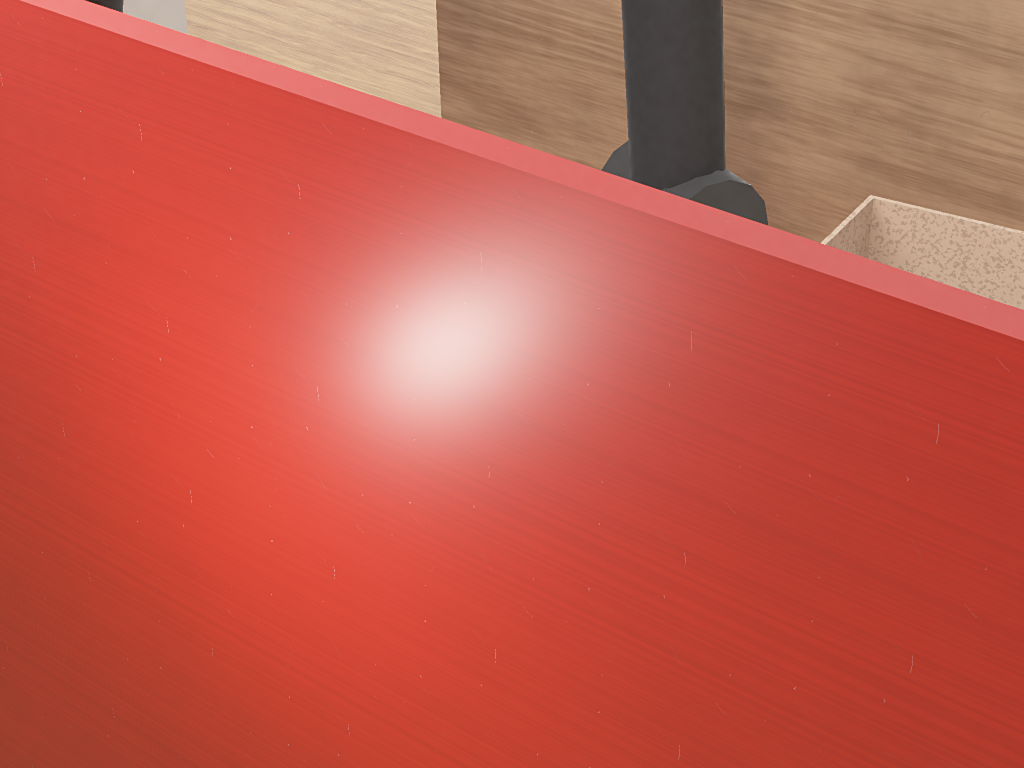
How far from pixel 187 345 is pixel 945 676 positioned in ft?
1.500

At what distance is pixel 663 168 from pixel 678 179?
1.5cm

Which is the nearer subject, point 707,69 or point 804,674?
point 804,674

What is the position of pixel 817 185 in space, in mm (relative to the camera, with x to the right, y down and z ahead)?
(323, -210, 2037)

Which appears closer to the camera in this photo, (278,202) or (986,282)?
(278,202)

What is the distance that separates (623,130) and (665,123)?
0.653m

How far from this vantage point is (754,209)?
62.34 inches

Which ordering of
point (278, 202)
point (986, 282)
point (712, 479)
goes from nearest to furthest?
point (712, 479) < point (278, 202) < point (986, 282)

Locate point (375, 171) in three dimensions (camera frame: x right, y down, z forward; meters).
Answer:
(-0.062, -0.097, 0.879)

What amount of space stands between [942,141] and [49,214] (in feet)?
3.589

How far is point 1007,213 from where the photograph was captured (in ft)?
6.234

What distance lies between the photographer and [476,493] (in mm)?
932

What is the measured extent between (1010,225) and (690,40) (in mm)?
554

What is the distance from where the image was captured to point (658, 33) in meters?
1.491

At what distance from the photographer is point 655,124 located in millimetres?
1537

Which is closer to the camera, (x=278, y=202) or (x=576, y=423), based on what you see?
(x=576, y=423)

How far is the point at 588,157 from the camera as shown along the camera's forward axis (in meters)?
2.234

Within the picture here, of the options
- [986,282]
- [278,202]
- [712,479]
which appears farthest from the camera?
[986,282]

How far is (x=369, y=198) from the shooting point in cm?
88.9

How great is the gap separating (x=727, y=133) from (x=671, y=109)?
0.573m

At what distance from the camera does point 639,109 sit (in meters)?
1.541

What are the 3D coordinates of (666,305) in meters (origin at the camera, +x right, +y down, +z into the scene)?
(0.064, -0.032, 0.796)

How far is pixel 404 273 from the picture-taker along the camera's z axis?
896 mm
